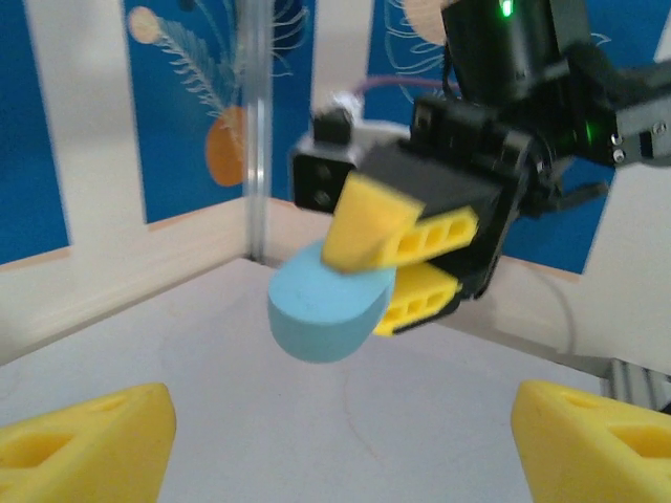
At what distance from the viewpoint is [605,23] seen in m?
0.550

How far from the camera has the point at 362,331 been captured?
0.146m

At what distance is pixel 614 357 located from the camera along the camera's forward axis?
2.157ft

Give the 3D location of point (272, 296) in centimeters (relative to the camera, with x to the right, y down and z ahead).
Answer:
(-2.2, 1.5, 14.1)

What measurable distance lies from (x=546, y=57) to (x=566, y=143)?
0.052 metres

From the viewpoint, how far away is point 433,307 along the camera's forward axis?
7.63 inches

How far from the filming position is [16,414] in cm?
46.6

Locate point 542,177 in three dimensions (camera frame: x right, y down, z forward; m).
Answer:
(0.111, -0.039, 0.220)

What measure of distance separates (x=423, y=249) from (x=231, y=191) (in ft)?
2.525

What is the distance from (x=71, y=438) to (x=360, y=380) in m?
0.522

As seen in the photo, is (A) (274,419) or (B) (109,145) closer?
(A) (274,419)

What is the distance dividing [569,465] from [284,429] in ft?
1.475

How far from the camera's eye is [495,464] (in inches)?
17.71

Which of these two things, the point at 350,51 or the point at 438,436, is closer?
the point at 438,436

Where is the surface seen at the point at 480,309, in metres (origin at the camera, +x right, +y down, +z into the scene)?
(0.263, 0.107, 0.749)

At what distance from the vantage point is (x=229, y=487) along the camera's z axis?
40.2cm

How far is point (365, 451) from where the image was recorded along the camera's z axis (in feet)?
1.493

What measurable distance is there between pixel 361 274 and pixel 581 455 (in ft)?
0.305

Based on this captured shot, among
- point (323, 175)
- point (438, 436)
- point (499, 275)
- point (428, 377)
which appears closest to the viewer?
point (323, 175)

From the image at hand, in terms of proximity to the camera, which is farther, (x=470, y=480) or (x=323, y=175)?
(x=470, y=480)

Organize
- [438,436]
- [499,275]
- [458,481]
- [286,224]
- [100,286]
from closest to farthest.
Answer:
1. [458,481]
2. [438,436]
3. [100,286]
4. [499,275]
5. [286,224]

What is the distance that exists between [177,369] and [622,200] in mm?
674

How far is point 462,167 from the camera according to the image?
17.5 cm
